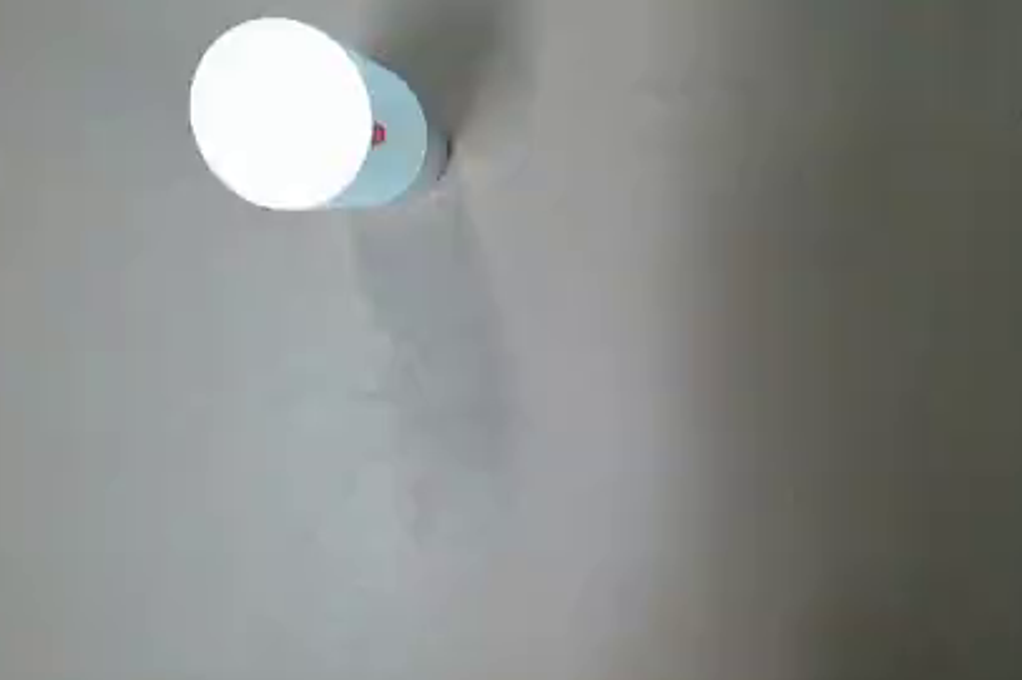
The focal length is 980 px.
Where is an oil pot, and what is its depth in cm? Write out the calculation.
Position in the image: (279, 114)
Opposite edges: (268, 208), (354, 52)
Span in the image = sqrt((354 - 268)**2 + (208 - 52)**2) = 178 px
Actual span ~ 5.8 cm
Distance from the camera = focal length * actual span / span in the image = 980 * 5.8 / 178 = 31.9 cm
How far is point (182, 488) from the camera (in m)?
0.533
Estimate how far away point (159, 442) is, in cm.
52.5
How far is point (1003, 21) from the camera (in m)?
0.475
